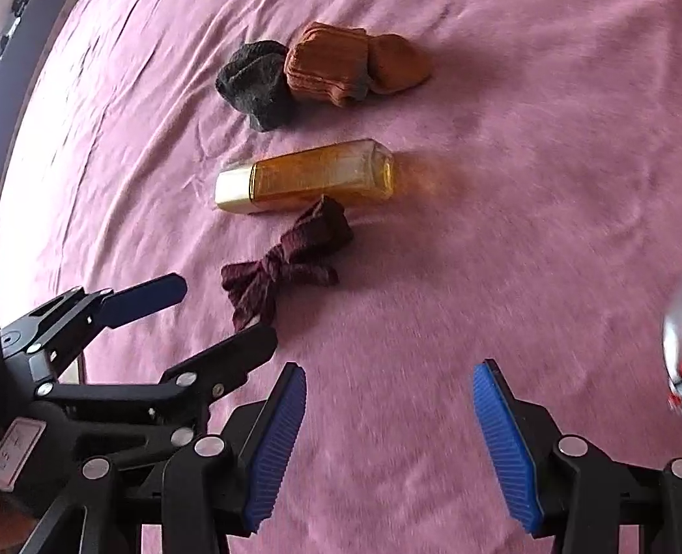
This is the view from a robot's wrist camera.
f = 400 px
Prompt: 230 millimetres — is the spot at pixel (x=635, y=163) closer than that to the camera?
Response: Yes.

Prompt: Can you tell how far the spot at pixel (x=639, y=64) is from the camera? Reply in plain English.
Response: About 139 millimetres.

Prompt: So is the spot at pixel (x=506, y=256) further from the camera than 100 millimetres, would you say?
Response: Yes.

